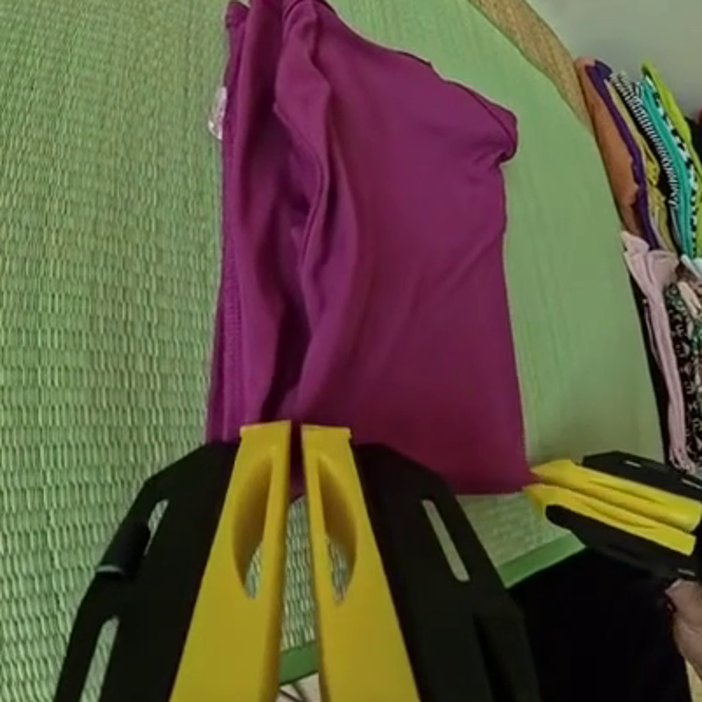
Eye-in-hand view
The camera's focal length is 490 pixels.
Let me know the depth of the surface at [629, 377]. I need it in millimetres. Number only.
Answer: 638
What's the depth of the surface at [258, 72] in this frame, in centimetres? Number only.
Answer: 24.8
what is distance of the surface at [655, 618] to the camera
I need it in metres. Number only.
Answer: 0.419
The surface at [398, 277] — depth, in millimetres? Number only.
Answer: 289
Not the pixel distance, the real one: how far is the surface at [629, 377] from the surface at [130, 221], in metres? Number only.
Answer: 0.658
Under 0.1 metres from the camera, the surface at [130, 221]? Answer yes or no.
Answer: No
